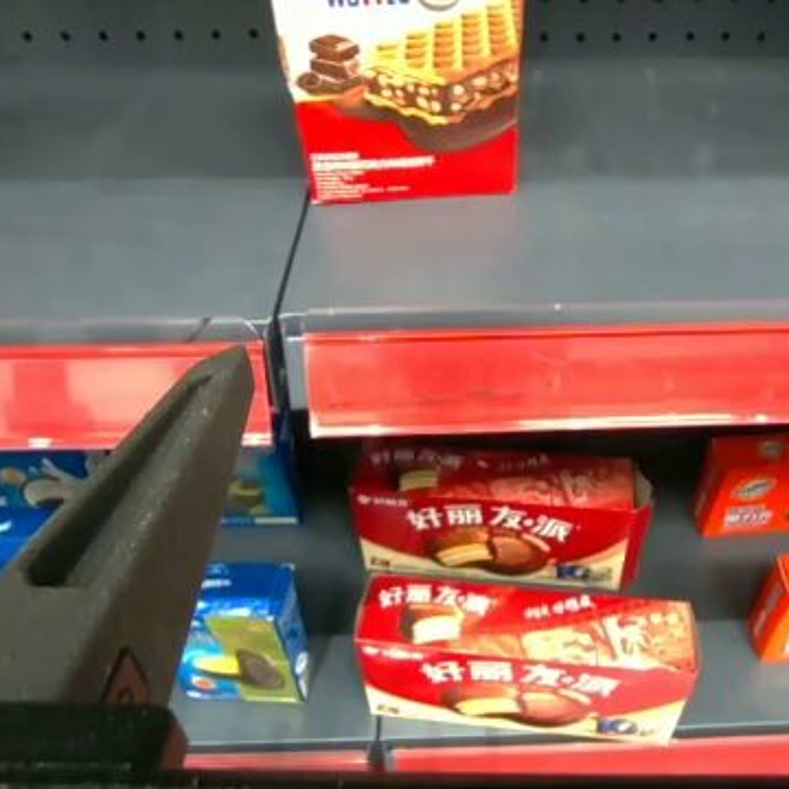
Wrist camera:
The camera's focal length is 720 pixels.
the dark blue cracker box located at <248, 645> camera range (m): 0.488
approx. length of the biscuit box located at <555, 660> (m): 0.218
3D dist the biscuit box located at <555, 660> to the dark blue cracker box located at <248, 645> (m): 0.207
